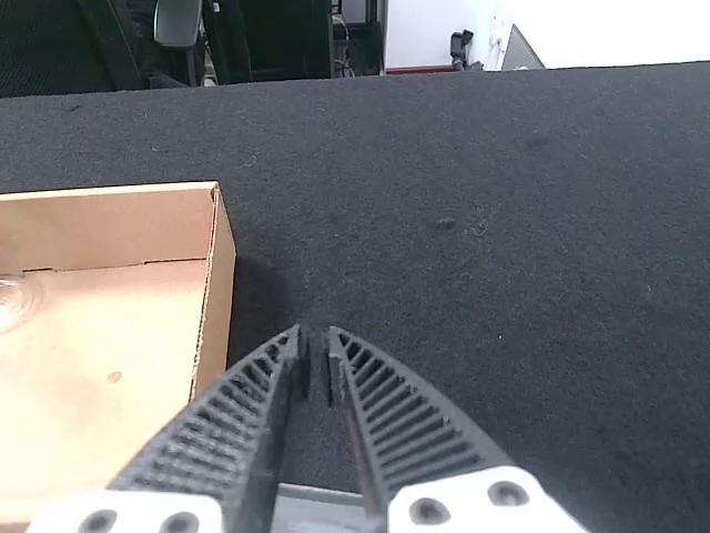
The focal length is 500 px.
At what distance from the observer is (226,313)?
0.229m

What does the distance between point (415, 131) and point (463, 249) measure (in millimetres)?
99

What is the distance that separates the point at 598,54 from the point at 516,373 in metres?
0.550

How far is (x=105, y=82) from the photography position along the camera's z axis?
58.7cm

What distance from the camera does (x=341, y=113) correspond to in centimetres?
33.6

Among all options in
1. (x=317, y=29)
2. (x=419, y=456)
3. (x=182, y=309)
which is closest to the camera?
(x=419, y=456)

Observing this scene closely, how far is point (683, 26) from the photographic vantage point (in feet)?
1.692

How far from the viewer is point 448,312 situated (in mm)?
238

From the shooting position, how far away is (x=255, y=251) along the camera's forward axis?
10.41 inches

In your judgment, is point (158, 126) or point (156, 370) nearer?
point (156, 370)

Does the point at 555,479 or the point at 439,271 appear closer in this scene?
the point at 555,479

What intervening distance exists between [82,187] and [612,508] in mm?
309

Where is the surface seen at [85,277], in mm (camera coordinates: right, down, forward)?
(-132, 7, 257)

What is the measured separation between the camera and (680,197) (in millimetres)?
278

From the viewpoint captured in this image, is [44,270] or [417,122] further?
[417,122]

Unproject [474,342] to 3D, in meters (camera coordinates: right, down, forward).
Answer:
(0.057, 0.036, 0.227)

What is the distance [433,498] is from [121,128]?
327mm

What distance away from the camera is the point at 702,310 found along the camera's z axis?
9.18 inches

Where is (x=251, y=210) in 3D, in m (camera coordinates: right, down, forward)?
(-0.054, -0.029, 0.283)

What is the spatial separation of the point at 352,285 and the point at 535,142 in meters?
0.155

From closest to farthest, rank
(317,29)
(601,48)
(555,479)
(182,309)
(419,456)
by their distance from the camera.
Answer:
(419,456), (555,479), (182,309), (601,48), (317,29)

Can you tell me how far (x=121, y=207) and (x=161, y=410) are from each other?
92 millimetres

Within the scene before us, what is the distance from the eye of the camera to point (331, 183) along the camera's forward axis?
11.61 inches
